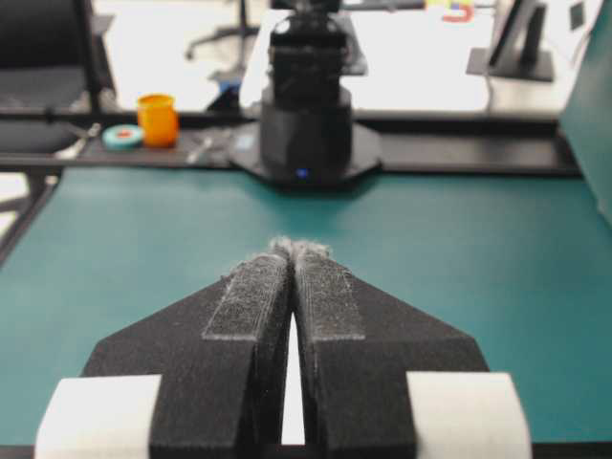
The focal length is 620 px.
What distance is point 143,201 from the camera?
2.418 feet

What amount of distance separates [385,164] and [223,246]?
26.8 cm

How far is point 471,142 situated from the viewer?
35.72 inches

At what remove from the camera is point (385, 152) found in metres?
0.87

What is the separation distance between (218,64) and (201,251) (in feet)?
2.81

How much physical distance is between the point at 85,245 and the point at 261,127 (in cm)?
25.8

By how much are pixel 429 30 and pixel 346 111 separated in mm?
775

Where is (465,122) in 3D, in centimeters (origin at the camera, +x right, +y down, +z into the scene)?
(24.4, -17.3, 93.1)

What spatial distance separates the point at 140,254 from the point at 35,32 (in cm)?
130.1

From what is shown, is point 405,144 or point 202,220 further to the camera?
point 405,144

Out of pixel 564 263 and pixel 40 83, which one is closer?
pixel 564 263

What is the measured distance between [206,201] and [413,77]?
0.56 metres

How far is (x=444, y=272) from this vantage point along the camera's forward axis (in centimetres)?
62.9

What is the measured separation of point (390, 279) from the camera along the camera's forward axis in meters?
0.62

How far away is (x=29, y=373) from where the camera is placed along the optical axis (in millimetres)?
504

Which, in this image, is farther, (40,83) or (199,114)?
(40,83)

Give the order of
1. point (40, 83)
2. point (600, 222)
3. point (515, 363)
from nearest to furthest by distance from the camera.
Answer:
1. point (515, 363)
2. point (600, 222)
3. point (40, 83)

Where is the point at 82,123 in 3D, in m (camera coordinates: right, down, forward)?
(-0.345, -0.180, 0.976)

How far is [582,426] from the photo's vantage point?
1.532ft

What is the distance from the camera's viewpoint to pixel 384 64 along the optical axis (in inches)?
47.07

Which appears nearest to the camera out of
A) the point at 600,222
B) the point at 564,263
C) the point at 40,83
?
the point at 564,263

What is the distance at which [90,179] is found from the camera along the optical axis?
77.9 cm

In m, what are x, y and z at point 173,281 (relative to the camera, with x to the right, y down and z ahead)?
(-0.125, 0.042, 0.606)
